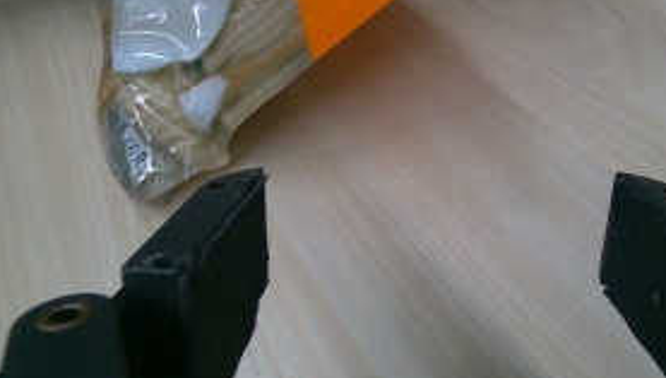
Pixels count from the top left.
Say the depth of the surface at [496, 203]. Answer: 162 millimetres.
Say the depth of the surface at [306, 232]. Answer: 178 millimetres.
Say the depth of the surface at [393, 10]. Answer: 223 millimetres.
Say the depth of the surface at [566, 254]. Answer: 147 millimetres.
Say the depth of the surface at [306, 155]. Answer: 195 millimetres.
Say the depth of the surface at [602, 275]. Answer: 99 millimetres.
